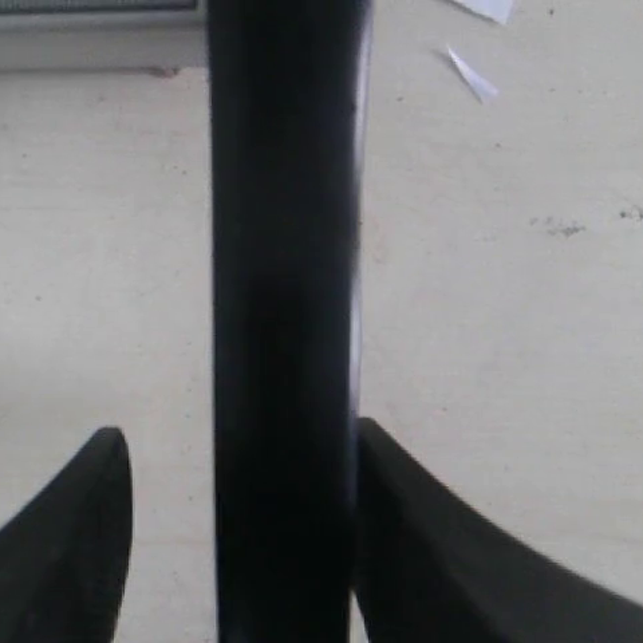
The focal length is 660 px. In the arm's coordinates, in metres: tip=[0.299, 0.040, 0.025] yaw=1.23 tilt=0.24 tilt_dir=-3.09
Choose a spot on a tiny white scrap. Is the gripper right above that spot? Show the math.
Tiny white scrap: at (480, 86)
Going straight down, the gripper lands at: (240, 478)
Error right in the image ~ 0.048 m
Error up in the image ~ 0.075 m
Image right, in the arm's axes = (cos(yaw), sin(yaw)) = (cos(1.23), sin(1.23)) = (0.334, 0.942)
Image up, in the arm's axes = (-sin(yaw), cos(yaw)) = (-0.942, 0.334)
Move = error right * image right + error up * image up = 0.048 * (0.334, 0.942) + 0.075 * (-0.942, 0.334) = (-0.055, 0.070) m
New position = tip + move = (0.299, 0.040) + (-0.055, 0.070) = (0.244, 0.110) m
Distance to move = sqrt((-0.055)**2 + 0.070**2) = 0.089 m
Lined up (within 0.02 m)? 0.089 >= 0.02, so no
